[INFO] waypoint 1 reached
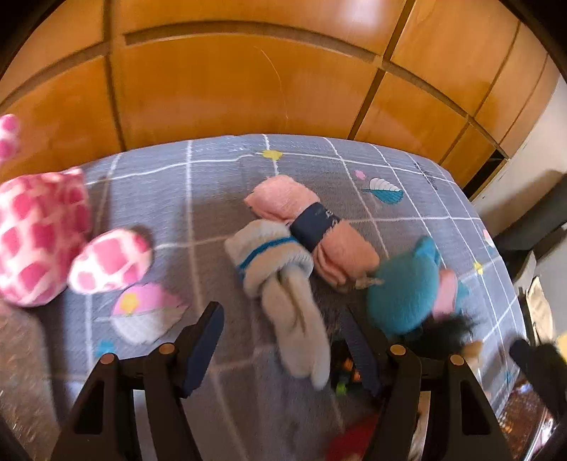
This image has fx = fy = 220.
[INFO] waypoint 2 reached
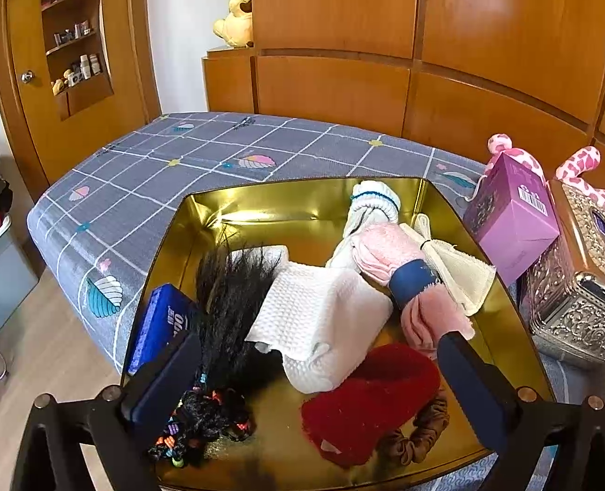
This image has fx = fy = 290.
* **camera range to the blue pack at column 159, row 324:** 0.171m
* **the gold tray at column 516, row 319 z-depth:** 0.161m
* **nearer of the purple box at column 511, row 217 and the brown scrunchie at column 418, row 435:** the brown scrunchie
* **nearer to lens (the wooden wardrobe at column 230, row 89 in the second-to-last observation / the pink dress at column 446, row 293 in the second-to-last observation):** the pink dress
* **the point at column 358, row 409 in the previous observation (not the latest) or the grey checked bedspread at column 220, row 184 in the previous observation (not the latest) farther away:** the grey checked bedspread at column 220, row 184 in the previous observation (not the latest)
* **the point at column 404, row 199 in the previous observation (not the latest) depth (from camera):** 0.284m
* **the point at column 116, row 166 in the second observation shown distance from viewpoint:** 0.502m
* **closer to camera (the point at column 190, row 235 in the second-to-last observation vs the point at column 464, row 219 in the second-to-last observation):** the point at column 190, row 235 in the second-to-last observation
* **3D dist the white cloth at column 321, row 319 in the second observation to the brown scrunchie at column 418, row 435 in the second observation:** 0.099m
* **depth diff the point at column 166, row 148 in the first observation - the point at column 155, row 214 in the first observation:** 0.048m
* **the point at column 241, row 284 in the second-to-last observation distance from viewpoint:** 0.170m
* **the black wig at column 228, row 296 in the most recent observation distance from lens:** 0.190m
